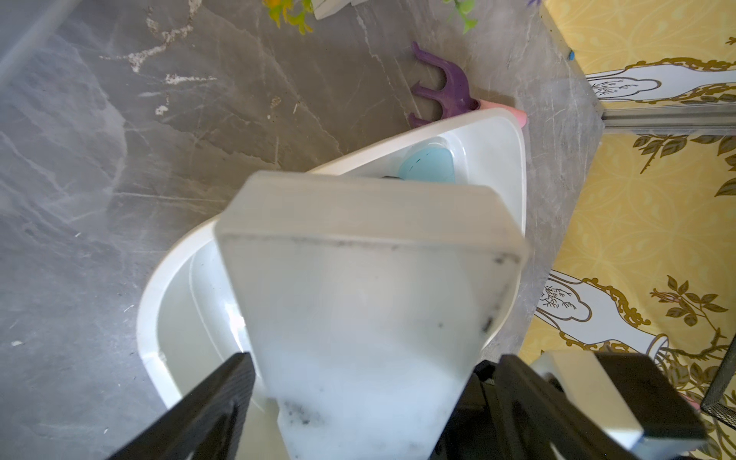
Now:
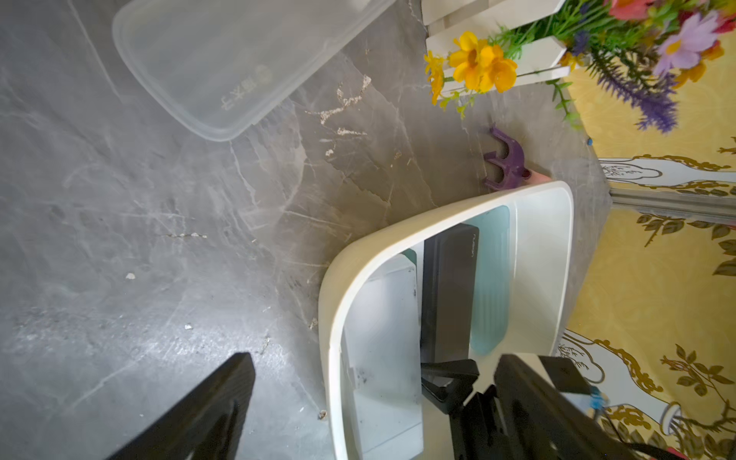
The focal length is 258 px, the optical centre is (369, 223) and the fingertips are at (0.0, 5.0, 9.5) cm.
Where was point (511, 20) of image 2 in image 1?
out of view
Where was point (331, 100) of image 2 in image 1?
[139, 36]
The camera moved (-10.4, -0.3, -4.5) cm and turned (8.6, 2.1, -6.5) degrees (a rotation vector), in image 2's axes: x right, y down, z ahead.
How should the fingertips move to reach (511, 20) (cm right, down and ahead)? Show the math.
In image 1: out of view, so can't triangulate
Depth ≈ 18.8 cm
Right of the camera ≈ 10.3 cm
Down from the camera ≈ -13.9 cm
Offset = (right, down, depth) − fingertips = (10.3, -13.9, 18.8) − (0.0, 5.0, 9.5) = (10.3, -18.9, 9.3) cm
Between the fingers? no
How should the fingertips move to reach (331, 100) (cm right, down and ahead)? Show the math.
In image 1: (139, 36)
Lens distortion: small
With the camera's turn undone = (139, 36) rotated by (-8.6, -2.1, 6.5) degrees = (165, 62)
Disparity in x = 165 − 331 = -166 px
Pixels from centre = 165 − 369 = -204 px
Depth = (focal length × move right − pixels from centre × move ahead) / disparity = (258 × (-10.4) − (-204) × (-4.5)) / (-166) = (-2683.2 − 918) / (-166) = -3601.2 / (-166) = 21.7 cm
Right of the camera ≈ -3.3 cm
Down from the camera ≈ -9.7 cm
Offset = (right, down, depth) − fingertips = (-3.3, -9.7, 21.7) − (0.0, 5.0, 9.5) = (-3.3, -14.7, 12.2) cm
Between the fingers? no
